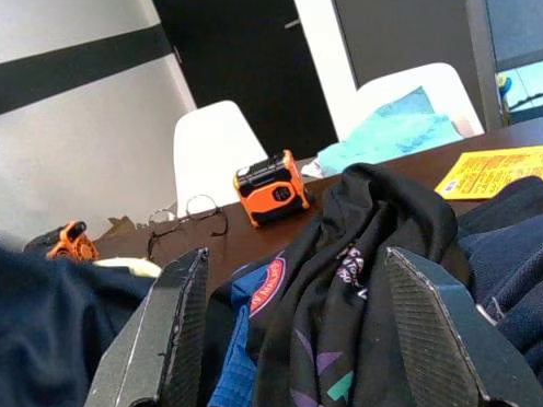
please estimate depth for the point at (191, 272)
Answer in cm.
9.5 centimetres
distance camera the point at (449, 249)
Answer in cm.
24.3 centimetres
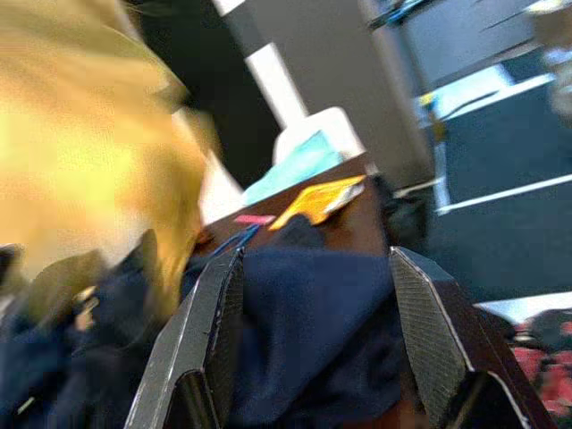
please estimate depth for the point at (237, 307)
Answer in cm.
9.3 centimetres
distance camera the point at (294, 331)
Answer in cm.
22.4 centimetres
